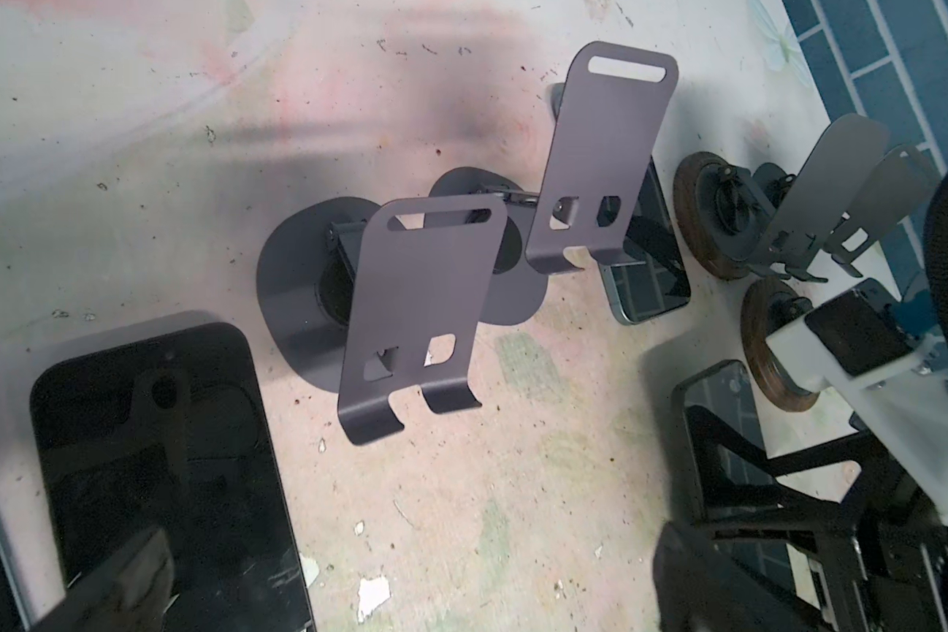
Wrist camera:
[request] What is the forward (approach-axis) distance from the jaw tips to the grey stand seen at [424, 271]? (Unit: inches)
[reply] 3.5 in
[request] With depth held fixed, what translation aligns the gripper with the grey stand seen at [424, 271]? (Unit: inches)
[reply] 0.3 in to the right, 0.4 in up
